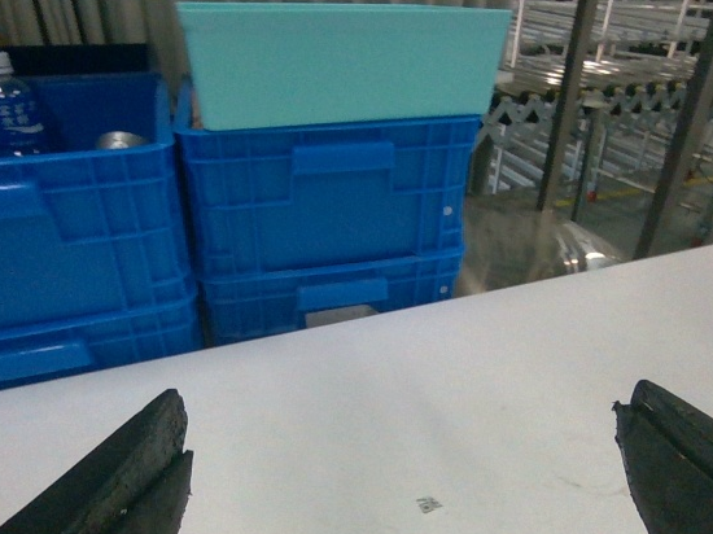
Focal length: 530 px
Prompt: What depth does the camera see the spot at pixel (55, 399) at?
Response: 18.7 in

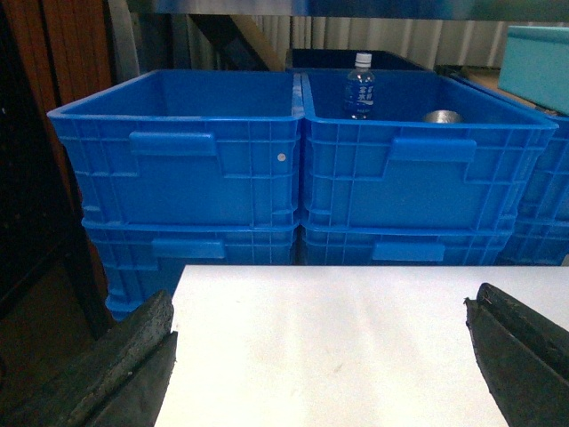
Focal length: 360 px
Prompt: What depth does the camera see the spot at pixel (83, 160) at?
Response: 18.2 in

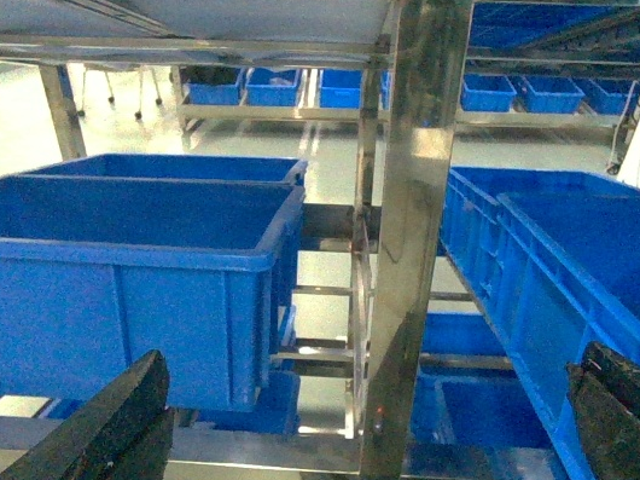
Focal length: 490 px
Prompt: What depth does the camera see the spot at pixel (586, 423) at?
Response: 3.8 in

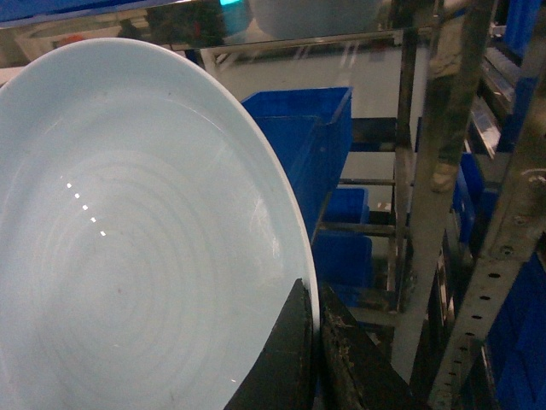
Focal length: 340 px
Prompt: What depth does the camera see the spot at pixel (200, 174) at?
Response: 4.6 in

